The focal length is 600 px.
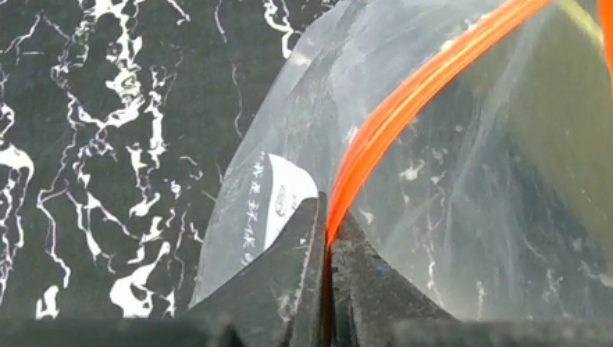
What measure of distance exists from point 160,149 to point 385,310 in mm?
374

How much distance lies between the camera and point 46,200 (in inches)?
16.56

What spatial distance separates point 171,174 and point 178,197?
0.77 inches

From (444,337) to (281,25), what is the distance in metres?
0.481

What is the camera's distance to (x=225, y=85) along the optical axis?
467mm

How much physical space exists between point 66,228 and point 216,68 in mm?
162

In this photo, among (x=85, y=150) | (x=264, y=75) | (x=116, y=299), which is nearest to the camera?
(x=116, y=299)

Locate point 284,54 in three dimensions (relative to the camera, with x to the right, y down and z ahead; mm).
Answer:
(-17, -96, 484)

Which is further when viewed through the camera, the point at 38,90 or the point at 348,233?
the point at 38,90

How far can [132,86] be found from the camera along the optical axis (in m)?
0.465

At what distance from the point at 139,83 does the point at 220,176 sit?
4.11 inches

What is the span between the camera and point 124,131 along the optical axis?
0.446m

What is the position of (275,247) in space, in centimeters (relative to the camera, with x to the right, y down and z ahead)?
(-0.6, 1.4, 11.9)

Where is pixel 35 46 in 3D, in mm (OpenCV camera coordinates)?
(-215, -101, 481)

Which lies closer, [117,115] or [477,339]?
[477,339]

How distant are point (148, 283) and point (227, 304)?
0.323 meters

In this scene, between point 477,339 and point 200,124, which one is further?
point 200,124

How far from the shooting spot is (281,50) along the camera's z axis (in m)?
0.486

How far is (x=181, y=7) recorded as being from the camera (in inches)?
19.81

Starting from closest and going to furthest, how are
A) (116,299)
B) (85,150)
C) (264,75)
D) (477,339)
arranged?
(477,339)
(116,299)
(85,150)
(264,75)

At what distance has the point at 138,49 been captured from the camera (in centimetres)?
48.1

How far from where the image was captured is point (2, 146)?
439 millimetres

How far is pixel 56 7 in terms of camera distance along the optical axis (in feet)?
1.641
